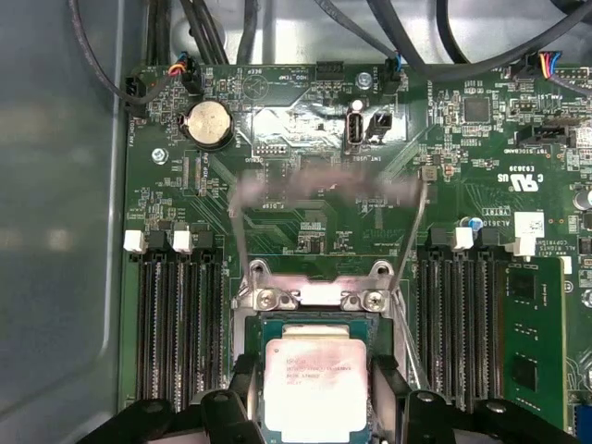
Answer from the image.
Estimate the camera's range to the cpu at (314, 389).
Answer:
15.6 cm.
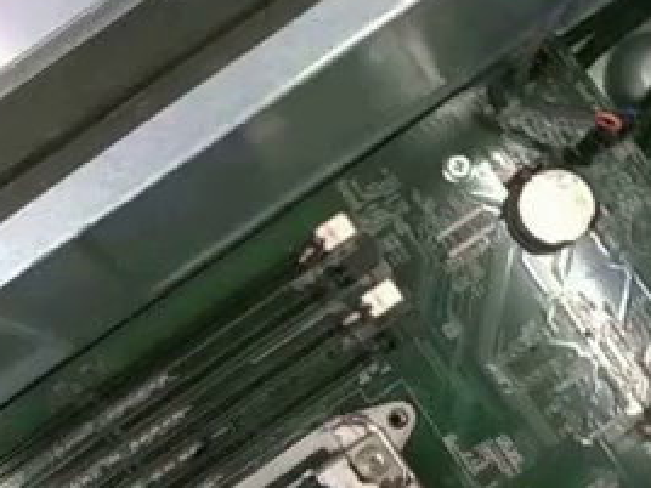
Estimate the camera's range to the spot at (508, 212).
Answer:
27.1 cm.
